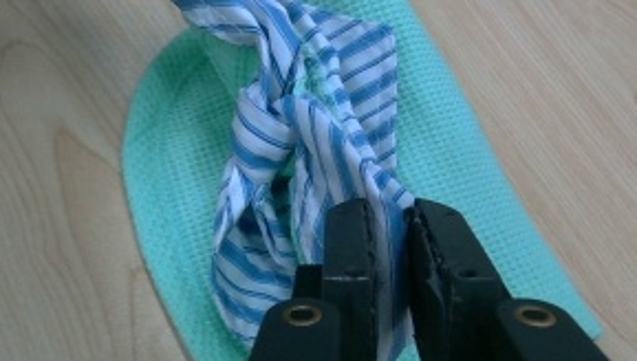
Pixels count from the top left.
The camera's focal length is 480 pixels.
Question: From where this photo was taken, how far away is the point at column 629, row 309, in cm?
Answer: About 16.8cm.

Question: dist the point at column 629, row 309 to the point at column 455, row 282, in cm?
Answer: About 14.3cm.

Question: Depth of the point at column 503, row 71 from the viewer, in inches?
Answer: About 8.4in.

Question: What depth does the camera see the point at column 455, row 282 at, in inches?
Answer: About 2.6in.

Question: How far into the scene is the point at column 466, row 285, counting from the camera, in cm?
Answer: About 6.6cm.

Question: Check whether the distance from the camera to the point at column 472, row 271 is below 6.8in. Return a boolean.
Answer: True

